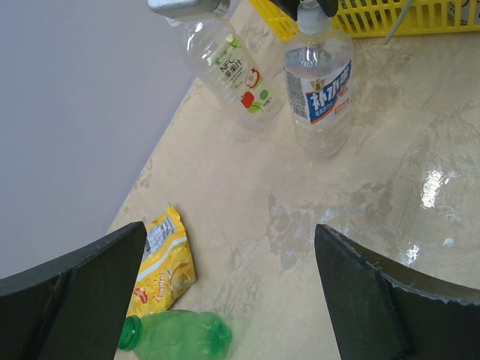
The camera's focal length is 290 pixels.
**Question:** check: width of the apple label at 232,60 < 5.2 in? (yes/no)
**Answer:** yes

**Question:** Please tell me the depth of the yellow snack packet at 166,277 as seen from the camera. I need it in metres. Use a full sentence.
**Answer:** The camera is separated from the yellow snack packet at 166,277 by 0.462 m.

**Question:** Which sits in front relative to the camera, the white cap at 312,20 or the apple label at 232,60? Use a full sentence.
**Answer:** The nearer to the camera, of the white cap at 312,20 and the apple label at 232,60, is the white cap.

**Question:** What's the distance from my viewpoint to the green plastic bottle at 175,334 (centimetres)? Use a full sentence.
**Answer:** The green plastic bottle at 175,334 appears at a camera distance of 30.5 cm.

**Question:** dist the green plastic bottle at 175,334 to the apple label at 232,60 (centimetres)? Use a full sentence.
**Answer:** The straight-line distance between the green plastic bottle at 175,334 and the apple label at 232,60 is 35.5 cm.

